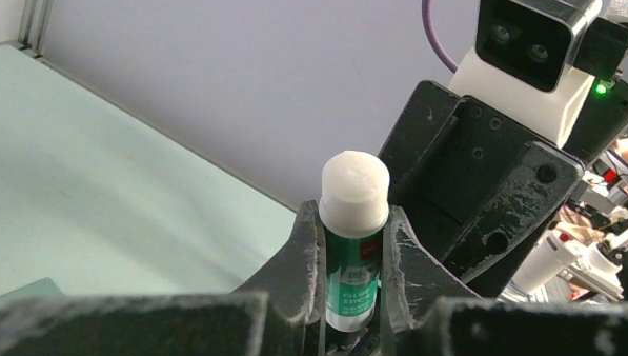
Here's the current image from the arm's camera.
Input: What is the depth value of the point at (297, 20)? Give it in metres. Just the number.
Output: 0.826
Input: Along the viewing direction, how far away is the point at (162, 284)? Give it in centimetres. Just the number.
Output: 66.0
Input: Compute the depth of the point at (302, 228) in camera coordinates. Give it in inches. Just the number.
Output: 4.6
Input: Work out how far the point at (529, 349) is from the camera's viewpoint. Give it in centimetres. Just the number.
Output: 3.1
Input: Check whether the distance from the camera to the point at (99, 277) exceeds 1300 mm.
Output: no
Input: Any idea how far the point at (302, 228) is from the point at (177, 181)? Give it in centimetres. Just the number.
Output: 75.8
